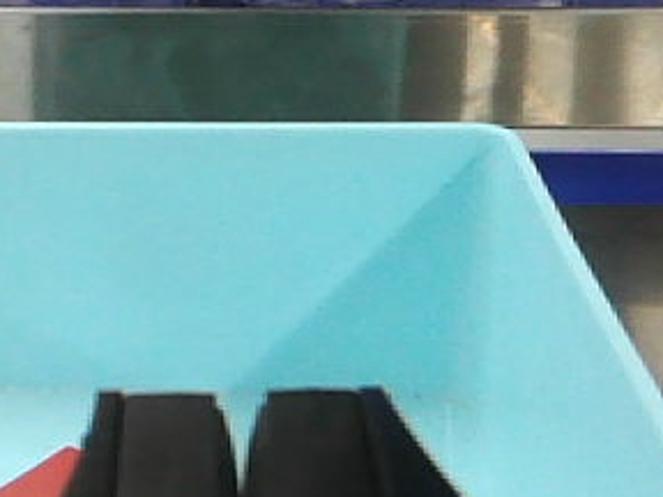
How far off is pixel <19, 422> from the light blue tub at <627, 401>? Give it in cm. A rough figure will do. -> 22
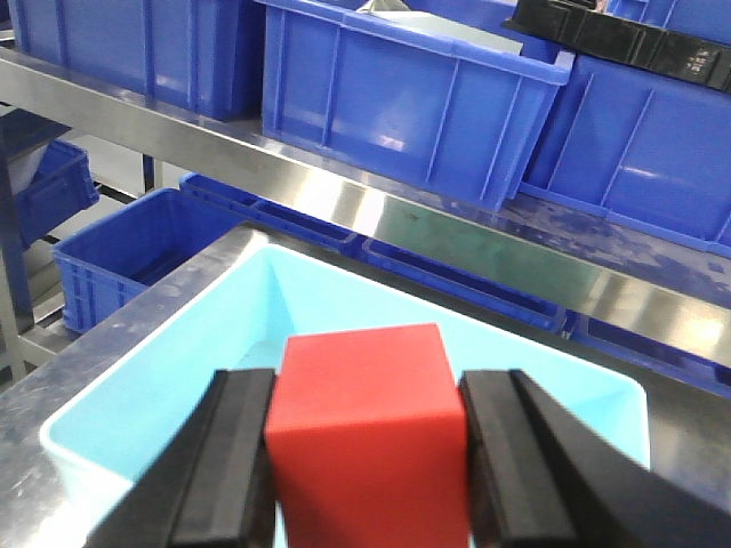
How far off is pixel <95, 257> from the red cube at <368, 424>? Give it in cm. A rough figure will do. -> 111
